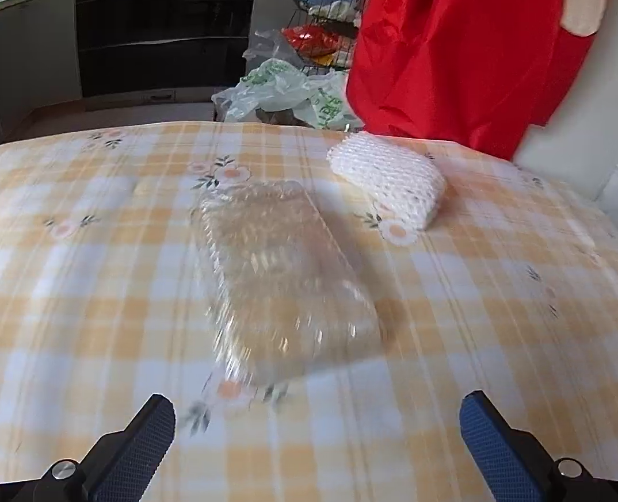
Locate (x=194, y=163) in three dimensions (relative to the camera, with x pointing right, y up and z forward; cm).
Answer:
(-12.3, 9.7, 36.4)

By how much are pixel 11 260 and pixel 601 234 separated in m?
0.781

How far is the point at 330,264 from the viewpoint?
253 mm

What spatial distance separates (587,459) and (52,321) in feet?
1.381

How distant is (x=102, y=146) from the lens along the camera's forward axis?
1.236 feet

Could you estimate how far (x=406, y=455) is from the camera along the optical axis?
17.8 centimetres

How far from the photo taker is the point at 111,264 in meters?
0.248

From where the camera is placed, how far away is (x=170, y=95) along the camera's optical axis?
165.9 cm

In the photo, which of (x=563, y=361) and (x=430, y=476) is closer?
(x=430, y=476)

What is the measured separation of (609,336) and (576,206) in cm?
30.3

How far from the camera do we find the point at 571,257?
14.41 inches

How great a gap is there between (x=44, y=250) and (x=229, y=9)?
165.7 centimetres

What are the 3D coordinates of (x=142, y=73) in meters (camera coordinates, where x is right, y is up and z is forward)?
(-0.858, 0.952, 1.544)

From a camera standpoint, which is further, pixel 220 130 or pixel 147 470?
pixel 220 130

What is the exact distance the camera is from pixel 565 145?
50.8cm

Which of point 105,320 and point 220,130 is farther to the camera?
point 220,130

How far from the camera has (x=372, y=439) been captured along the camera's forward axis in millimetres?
183
